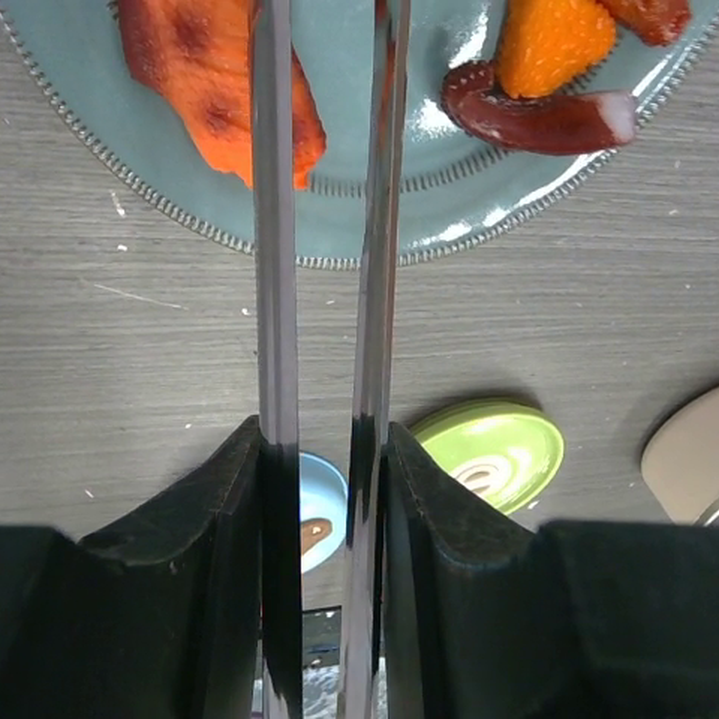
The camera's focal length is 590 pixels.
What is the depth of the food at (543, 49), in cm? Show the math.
Real size ≈ 3.4 cm
Edges: (499, 49), (610, 49)
Size in the image = 610 − 499 = 111 px
Distance from the camera = focal length × real size ÷ size in the image = 590 × 3.4 ÷ 111 = 18.1 cm
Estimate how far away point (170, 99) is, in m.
0.163
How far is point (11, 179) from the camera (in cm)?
19.1
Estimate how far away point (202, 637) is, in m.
0.062
